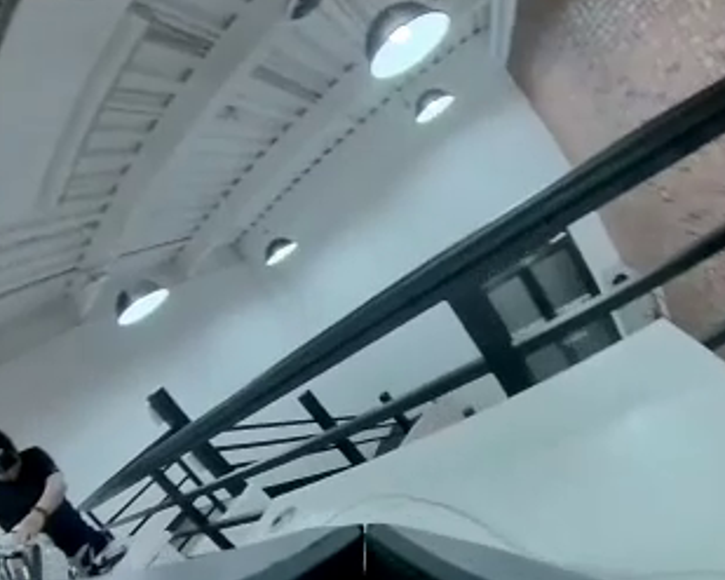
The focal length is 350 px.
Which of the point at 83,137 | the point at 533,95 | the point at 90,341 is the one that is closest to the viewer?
the point at 83,137

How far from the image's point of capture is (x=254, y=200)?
181.71 inches

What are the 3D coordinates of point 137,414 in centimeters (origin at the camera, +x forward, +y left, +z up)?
(343.5, 256.4, -132.2)

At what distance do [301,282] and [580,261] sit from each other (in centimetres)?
433.0

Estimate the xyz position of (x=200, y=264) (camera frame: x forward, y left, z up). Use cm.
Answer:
(524.6, 248.8, 44.5)

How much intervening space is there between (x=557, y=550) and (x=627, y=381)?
228 millimetres

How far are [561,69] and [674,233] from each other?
185.8 cm

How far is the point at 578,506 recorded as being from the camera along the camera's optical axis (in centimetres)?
24.8

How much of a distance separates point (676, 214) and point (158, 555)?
12.779 ft

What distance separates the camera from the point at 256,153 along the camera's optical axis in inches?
166.21

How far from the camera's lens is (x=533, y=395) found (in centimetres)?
46.0

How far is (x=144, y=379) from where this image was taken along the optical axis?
12.183 ft

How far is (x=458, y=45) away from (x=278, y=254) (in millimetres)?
3900

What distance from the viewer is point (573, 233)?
14.617 ft

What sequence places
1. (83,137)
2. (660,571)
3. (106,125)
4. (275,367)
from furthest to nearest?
(106,125), (83,137), (275,367), (660,571)

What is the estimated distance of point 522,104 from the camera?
174.80 inches

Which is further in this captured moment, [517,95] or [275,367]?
[517,95]

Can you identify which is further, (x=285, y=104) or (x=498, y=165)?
(x=498, y=165)

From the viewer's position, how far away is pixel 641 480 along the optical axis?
0.225 m

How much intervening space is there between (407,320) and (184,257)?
5108 mm

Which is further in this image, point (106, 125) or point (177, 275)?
point (177, 275)

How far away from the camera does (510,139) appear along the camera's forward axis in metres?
4.582

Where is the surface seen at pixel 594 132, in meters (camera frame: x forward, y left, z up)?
(3.143, -2.319, 1.675)
